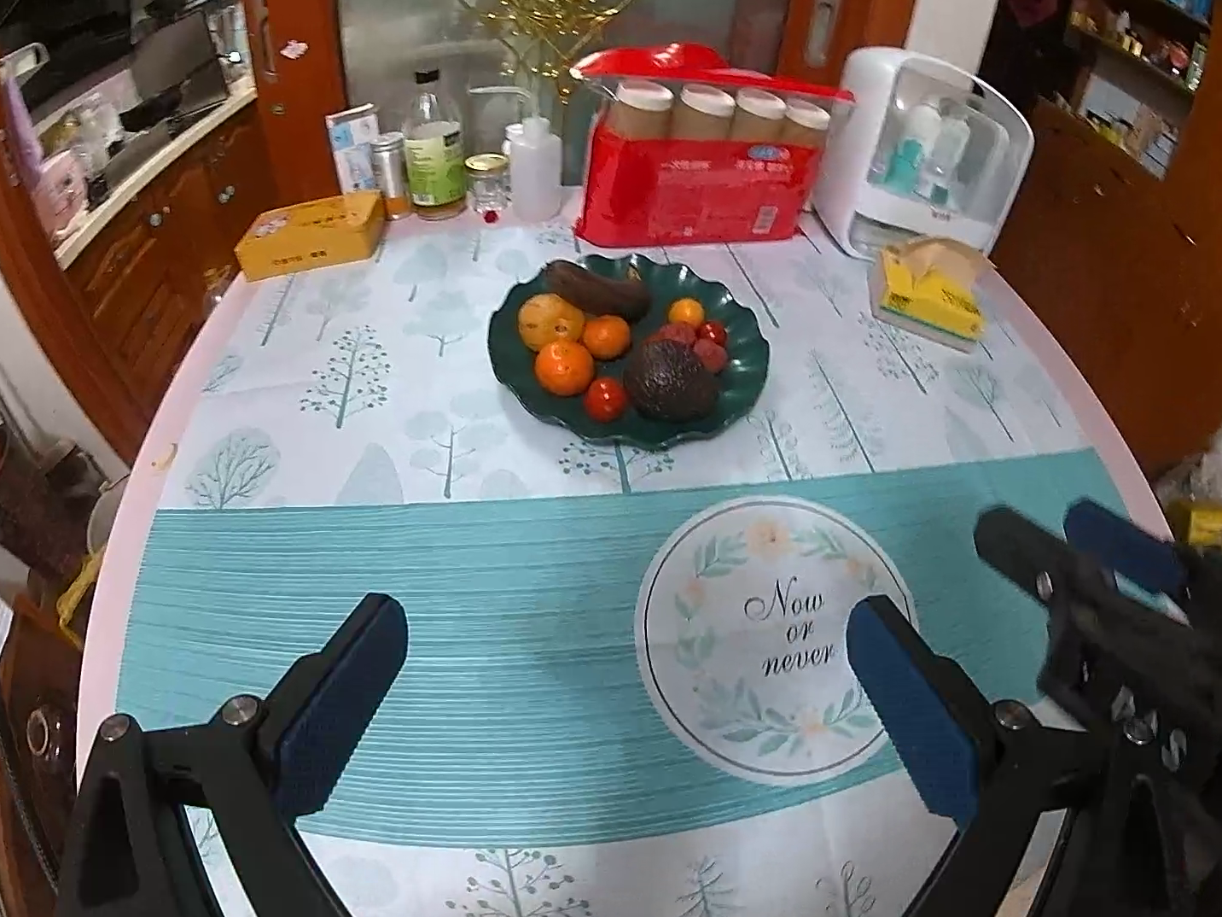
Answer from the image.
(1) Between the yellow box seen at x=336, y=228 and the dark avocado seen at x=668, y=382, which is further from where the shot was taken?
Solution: the yellow box
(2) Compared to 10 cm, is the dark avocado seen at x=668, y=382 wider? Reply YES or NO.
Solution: NO
